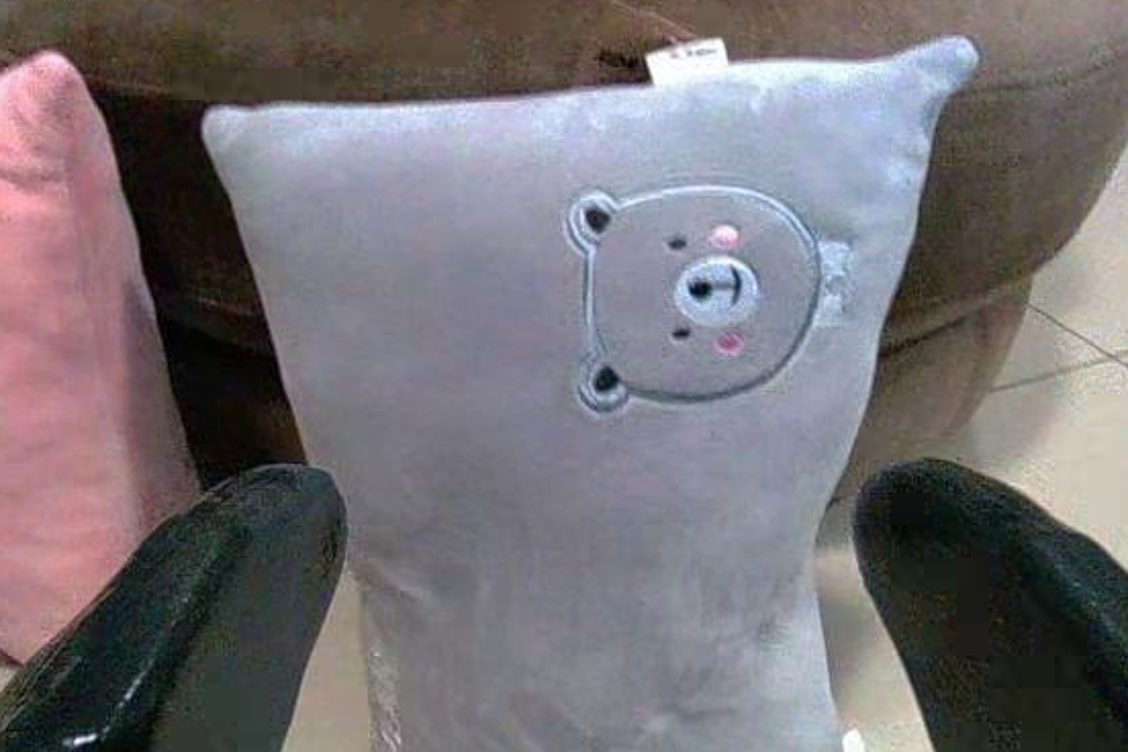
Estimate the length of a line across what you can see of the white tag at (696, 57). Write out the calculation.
Physical size ≈ 2.9 cm
Edges: (648, 70), (725, 51)
Apparent size = √((725 − 648)² + (70 − 51)²) = 79 px
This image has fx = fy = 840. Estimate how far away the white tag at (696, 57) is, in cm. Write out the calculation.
Distance = focal length × physical size ÷ apparent size = 840 × 2.9 ÷ 79 = 30.8 cm
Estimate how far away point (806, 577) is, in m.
0.352
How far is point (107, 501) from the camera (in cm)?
44.9
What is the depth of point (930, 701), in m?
0.090
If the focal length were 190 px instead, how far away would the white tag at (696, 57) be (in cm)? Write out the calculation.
Distance = focal length × physical size ÷ apparent size = 190 × 2.9 ÷ 79 = 7.0 cm
